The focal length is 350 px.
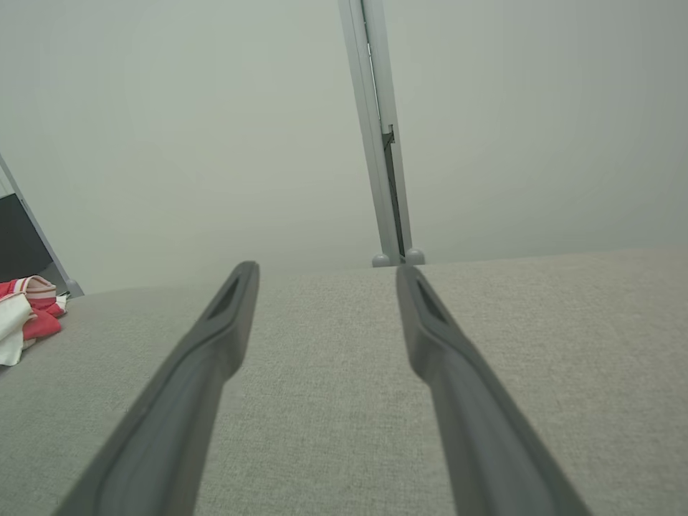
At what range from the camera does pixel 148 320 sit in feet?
1.44

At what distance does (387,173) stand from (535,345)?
0.48m

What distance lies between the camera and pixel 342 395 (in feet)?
0.87

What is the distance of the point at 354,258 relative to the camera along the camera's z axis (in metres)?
0.78

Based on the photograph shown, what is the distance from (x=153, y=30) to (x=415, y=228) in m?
0.64

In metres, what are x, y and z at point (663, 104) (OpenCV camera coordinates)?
(0.500, -0.240, 0.540)

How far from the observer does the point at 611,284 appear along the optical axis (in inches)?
13.31

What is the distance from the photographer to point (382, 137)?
660 millimetres

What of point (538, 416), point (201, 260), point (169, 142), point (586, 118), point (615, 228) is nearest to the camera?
point (538, 416)

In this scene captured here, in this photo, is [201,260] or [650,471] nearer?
[650,471]

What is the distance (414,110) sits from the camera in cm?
62.4

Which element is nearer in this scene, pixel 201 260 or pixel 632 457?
pixel 632 457

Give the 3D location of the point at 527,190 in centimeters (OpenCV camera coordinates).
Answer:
(33.4, -12.3, 64.7)

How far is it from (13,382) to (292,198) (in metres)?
0.53

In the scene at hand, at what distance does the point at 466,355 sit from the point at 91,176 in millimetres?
1027

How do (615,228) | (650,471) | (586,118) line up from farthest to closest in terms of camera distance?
(615,228), (586,118), (650,471)

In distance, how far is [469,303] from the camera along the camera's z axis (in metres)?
0.35

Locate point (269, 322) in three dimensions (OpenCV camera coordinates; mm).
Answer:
(-81, 69, 375)

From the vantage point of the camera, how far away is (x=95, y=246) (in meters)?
0.94

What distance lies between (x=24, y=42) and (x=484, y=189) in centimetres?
102.6

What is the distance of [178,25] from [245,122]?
0.21 m

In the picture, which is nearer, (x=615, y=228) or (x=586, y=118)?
(x=586, y=118)

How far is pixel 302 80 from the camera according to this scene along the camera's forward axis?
629 mm
